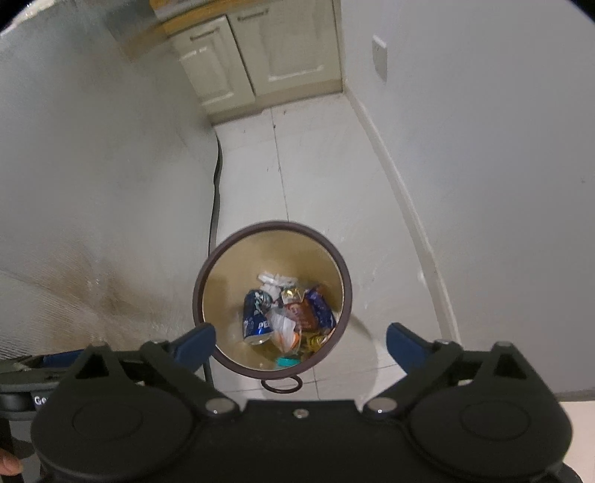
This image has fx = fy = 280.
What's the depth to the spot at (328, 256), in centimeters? 42.2
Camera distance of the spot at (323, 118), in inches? 35.9
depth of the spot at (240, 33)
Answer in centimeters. 66.0
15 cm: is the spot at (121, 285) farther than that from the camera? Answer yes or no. yes
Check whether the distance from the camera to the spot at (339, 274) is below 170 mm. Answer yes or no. no
